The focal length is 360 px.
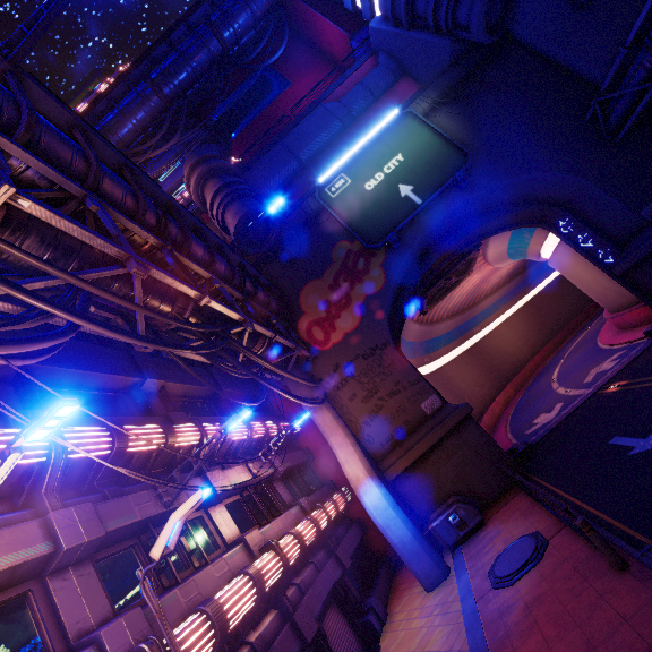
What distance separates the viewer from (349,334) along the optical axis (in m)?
20.0

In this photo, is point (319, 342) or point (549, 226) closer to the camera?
point (319, 342)

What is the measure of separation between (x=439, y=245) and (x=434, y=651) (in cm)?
1946

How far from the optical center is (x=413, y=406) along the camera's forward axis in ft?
59.8

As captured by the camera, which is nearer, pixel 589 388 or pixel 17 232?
pixel 17 232

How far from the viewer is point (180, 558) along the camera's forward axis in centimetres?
934

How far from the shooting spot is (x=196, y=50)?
36089 mm

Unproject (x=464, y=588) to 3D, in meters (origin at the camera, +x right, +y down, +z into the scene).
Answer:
(4.39, 8.28, 11.17)

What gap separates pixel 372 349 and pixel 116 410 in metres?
12.2

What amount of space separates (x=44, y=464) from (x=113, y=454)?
5.23 feet

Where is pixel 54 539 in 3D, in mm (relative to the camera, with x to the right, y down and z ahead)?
(-4883, 3859, 6581)

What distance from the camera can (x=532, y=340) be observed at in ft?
168

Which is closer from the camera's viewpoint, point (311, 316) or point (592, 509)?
point (592, 509)

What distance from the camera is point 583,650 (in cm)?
612

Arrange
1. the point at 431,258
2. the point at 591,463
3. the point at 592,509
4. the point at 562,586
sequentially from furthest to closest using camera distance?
the point at 431,258 → the point at 591,463 → the point at 592,509 → the point at 562,586

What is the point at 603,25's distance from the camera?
60.7 feet

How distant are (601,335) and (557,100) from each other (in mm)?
21700

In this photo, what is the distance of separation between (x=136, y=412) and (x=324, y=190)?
16.0 meters

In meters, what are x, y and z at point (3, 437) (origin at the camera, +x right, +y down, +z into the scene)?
(-5.80, 2.02, 6.64)

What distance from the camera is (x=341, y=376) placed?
64.3 feet

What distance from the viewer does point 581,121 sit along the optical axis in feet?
63.9

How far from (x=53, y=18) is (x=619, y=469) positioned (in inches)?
726

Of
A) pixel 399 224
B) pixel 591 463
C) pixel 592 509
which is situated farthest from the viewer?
pixel 399 224
